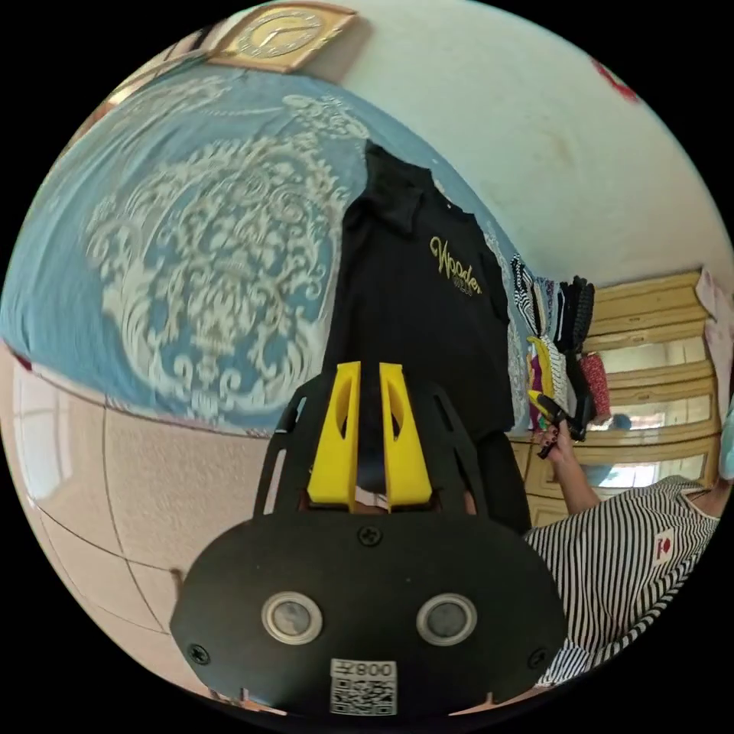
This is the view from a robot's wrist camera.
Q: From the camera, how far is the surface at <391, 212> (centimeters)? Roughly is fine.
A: around 32 cm
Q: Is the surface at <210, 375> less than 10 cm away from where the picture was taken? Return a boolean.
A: false
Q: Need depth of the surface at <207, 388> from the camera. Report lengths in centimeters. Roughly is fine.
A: around 16 cm
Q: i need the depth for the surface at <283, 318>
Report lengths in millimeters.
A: around 212 mm
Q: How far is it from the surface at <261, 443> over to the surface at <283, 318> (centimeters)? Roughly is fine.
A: around 59 cm
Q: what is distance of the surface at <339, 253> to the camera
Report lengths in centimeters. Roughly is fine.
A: around 26 cm
